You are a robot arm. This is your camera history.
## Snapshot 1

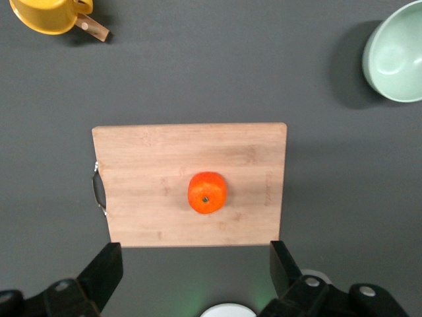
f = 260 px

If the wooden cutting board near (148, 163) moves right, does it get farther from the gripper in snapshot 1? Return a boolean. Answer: false
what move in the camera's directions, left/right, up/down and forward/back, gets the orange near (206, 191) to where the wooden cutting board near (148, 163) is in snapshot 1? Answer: left: 10.5 centimetres, then up: 4.4 centimetres, then forward: 4.5 centimetres
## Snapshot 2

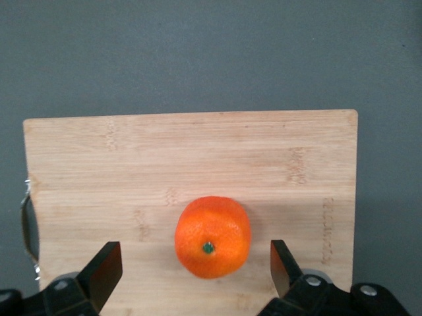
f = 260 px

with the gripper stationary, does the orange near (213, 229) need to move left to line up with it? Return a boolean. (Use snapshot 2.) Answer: true
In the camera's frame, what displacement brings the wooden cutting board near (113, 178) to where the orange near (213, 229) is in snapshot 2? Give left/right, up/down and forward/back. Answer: right: 10.2 centimetres, then down: 3.7 centimetres, then back: 5.9 centimetres
